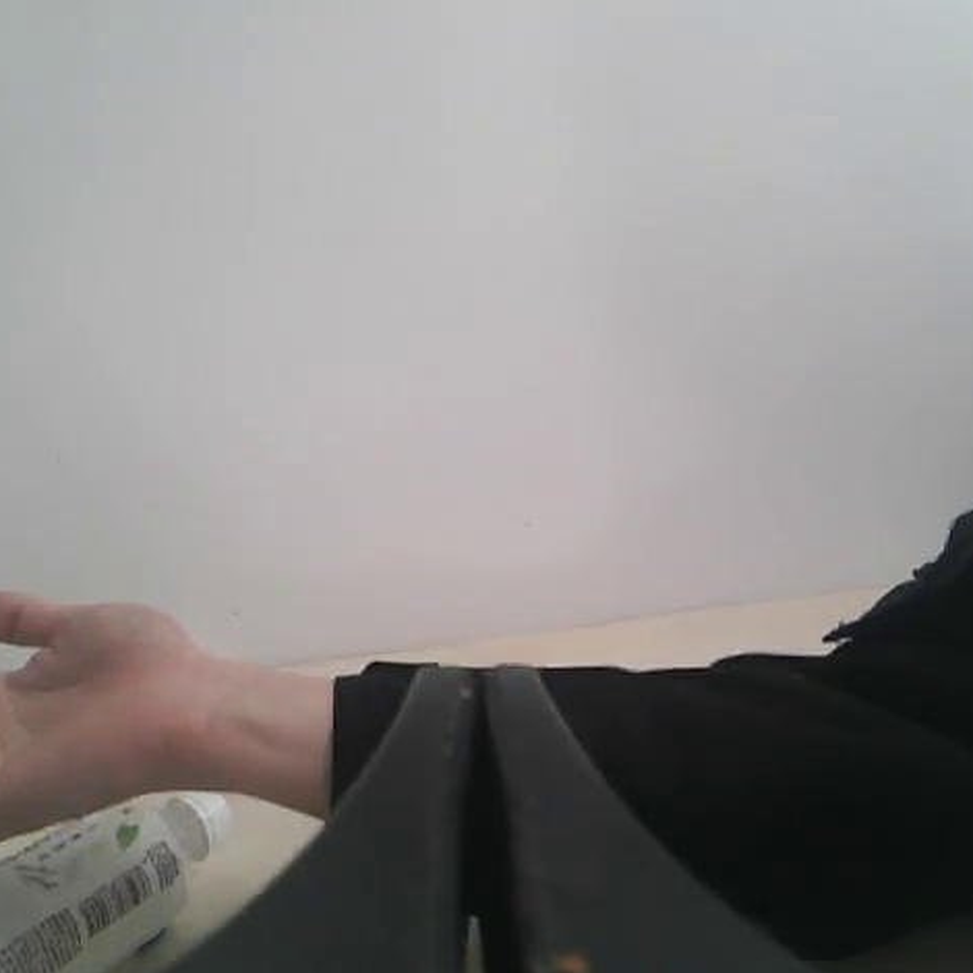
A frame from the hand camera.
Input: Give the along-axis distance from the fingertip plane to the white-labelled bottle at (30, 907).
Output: 0.224 metres in the pointing direction.
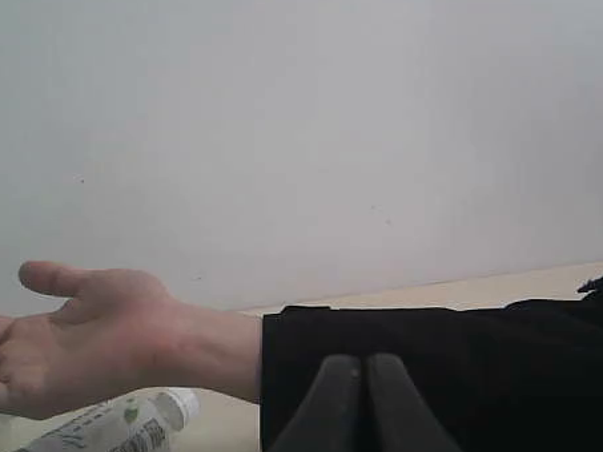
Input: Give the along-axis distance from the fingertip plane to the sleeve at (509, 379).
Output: 0.195 metres in the pointing direction.
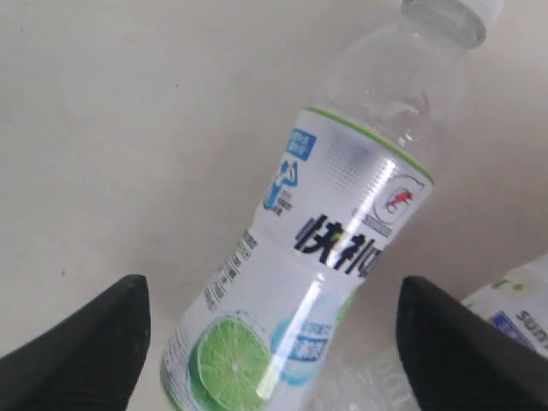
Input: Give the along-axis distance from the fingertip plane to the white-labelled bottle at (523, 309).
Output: 0.035 metres in the pointing direction.
